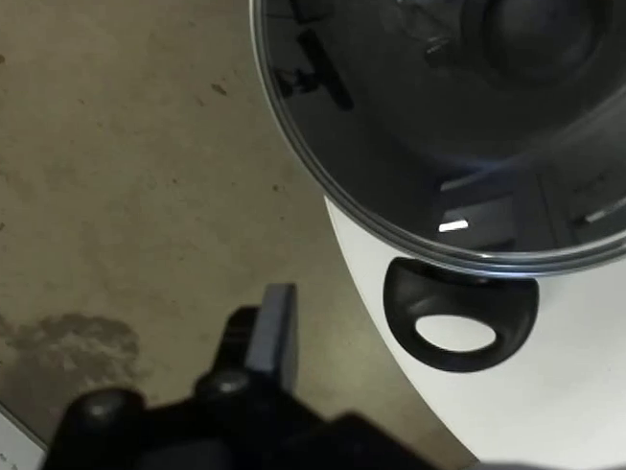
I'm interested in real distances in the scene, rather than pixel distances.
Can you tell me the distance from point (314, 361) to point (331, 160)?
1.238 metres

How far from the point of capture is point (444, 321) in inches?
17.66

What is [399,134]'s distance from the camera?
0.416 metres

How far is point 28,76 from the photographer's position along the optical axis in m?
1.392

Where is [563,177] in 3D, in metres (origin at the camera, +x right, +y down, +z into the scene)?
(0.140, -0.032, 0.386)

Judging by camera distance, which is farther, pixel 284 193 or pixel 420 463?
pixel 284 193

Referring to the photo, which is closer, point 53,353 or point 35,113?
point 35,113

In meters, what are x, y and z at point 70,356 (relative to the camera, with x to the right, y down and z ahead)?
(-0.560, 0.281, 1.672)

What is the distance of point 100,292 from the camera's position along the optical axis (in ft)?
5.196

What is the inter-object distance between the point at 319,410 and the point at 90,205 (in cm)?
68.0

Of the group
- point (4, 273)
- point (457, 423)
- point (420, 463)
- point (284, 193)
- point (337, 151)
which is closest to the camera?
point (420, 463)

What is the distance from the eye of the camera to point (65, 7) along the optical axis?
52.02 inches

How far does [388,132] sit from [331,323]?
114.1 cm

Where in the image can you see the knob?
(544, 23)

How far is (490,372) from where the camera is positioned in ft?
1.688

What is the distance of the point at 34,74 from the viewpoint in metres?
1.388

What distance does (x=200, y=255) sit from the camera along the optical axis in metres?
1.507

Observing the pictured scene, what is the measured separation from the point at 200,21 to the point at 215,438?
1.266m
